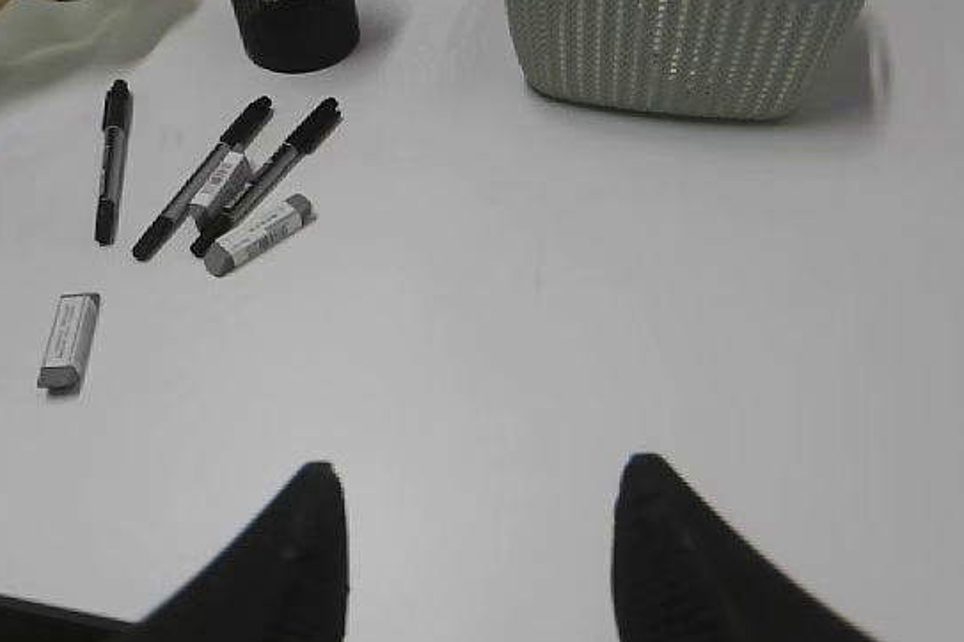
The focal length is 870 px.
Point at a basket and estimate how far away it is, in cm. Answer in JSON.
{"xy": [693, 34], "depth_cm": 45.0}
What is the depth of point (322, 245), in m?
0.448
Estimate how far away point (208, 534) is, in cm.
35.0
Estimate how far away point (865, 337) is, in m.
0.403
